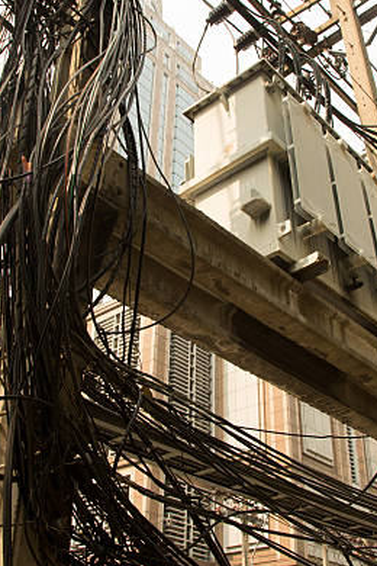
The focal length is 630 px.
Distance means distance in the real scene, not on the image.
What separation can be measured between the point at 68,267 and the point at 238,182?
174 centimetres

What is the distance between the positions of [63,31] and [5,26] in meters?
0.30

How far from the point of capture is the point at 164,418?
219 centimetres

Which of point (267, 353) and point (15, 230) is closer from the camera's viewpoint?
point (15, 230)

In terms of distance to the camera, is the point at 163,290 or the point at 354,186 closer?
the point at 163,290

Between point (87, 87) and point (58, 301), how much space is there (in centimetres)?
80

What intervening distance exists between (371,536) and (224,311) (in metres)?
1.13

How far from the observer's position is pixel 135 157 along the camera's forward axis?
2292mm

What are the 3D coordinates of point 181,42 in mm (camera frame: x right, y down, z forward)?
(-205, -7536, 19352)

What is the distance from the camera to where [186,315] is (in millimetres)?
2696

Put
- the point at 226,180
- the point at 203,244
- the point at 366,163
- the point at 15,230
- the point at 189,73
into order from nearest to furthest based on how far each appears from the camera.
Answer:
1. the point at 15,230
2. the point at 203,244
3. the point at 226,180
4. the point at 366,163
5. the point at 189,73

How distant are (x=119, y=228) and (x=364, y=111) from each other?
10.2 feet

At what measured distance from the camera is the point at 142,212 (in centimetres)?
231

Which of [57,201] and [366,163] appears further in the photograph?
[366,163]

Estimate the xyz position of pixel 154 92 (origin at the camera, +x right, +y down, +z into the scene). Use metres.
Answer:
(-0.98, -5.47, 17.75)

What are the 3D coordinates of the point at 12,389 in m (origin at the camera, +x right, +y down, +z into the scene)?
(-0.47, 0.28, 1.68)

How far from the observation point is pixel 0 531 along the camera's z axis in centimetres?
173

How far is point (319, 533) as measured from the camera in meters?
2.72

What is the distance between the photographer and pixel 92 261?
2313mm

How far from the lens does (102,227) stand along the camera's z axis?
92.4 inches

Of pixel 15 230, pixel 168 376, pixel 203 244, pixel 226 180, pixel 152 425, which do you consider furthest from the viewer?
pixel 168 376

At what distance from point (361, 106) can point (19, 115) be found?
3384 mm

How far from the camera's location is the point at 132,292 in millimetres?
2714
